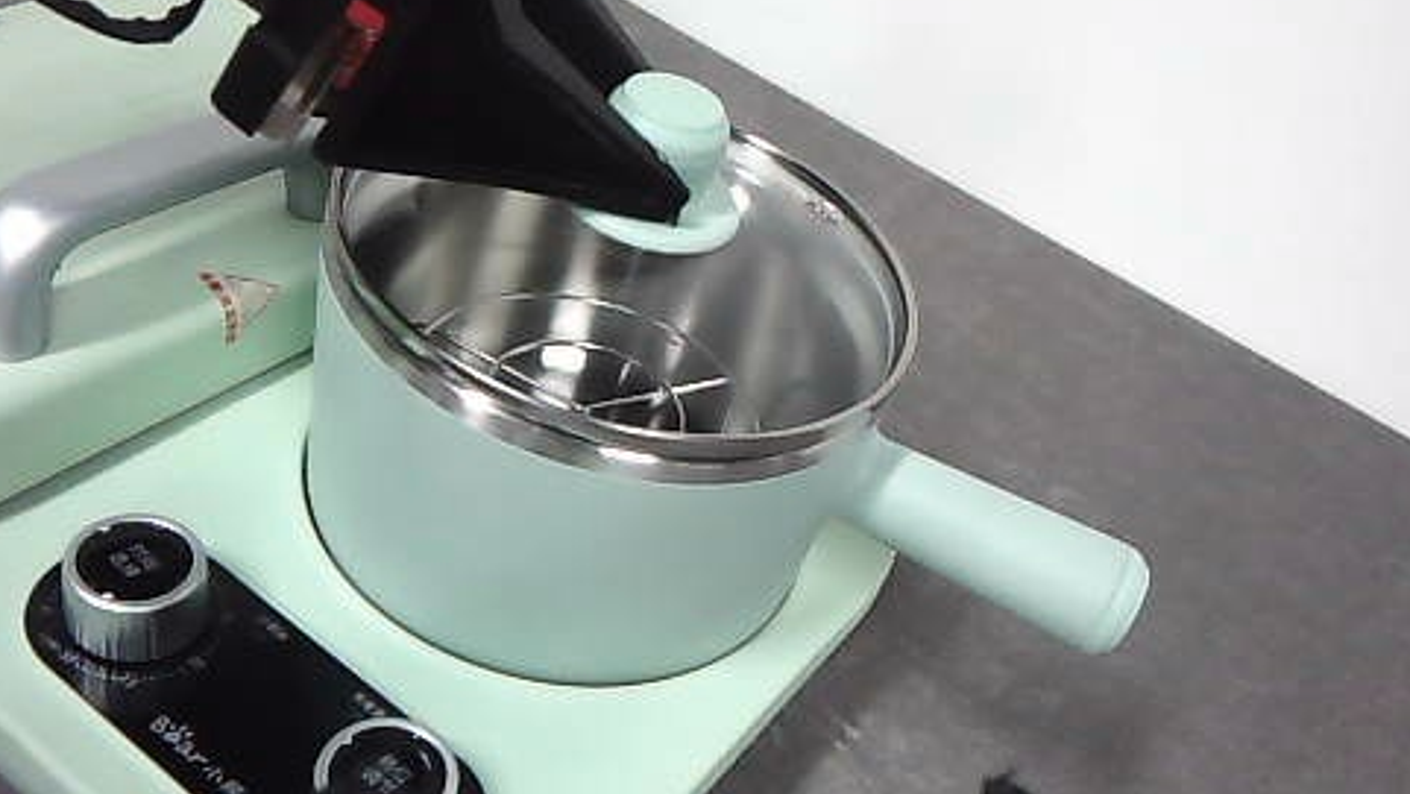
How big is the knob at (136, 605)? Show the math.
True size ≈ 3.6 cm
Endpoints: (136, 517), (136, 660)
Size in the image = 660 - 517 = 143 px
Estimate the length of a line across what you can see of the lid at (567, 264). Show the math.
True size ≈ 15.1 cm
Endpoints: (337, 259), (902, 273)
Size in the image = √((902 - 337)² + (273 - 259)²) = 565 px
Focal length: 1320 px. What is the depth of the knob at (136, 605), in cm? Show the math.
Distance = focal length · true size / size in the image = 1320 · 3.6 / 143 = 33.2 cm
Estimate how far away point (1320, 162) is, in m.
0.638
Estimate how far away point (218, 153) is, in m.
0.362
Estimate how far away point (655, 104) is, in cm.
32.5
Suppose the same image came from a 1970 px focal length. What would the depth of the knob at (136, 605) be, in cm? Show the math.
Distance = focal length · true size / size in the image = 1970 · 3.6 / 143 = 49.6 cm
